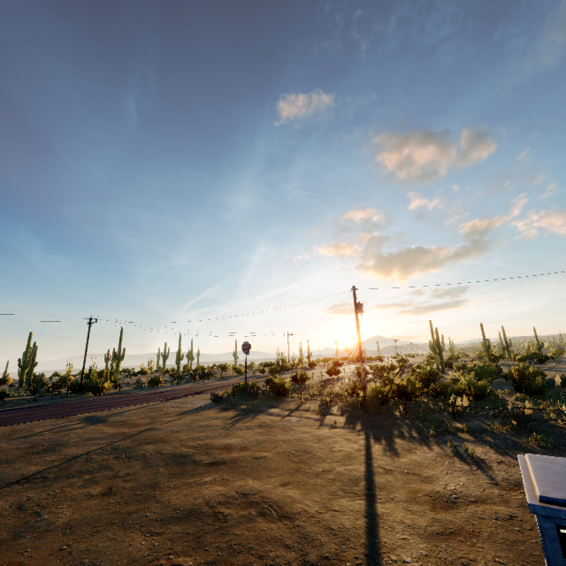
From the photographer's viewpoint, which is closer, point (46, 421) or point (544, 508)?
point (544, 508)

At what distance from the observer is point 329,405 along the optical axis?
19891mm

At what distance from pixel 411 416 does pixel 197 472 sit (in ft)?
40.5

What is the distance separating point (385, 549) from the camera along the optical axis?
17.3ft

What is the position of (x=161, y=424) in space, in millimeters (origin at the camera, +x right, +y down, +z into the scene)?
(-6529, 7621, 15195)

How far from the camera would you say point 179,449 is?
1105cm

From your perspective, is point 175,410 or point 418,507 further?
point 175,410

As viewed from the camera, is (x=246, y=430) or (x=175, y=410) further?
(x=175, y=410)

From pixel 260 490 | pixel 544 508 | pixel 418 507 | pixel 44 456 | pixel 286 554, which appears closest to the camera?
pixel 544 508

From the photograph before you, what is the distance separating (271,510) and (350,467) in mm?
3428

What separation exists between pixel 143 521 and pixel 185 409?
46.6ft

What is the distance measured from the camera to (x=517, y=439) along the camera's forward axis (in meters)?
11.5

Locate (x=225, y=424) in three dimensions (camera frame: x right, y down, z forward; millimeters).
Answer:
(-3019, 7398, 14750)

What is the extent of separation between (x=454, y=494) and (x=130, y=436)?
43.1 feet

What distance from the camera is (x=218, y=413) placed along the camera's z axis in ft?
59.0

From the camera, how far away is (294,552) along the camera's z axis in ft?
17.4

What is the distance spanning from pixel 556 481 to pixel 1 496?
12.5m

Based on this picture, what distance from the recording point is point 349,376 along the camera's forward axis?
42.9 m

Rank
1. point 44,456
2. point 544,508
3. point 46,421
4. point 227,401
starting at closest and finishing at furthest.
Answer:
1. point 544,508
2. point 44,456
3. point 46,421
4. point 227,401

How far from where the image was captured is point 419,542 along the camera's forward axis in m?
5.47

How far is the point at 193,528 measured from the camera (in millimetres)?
6156

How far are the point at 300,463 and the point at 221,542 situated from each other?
4396mm

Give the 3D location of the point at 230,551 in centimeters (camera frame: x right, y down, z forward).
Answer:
(-100, 512, 540)
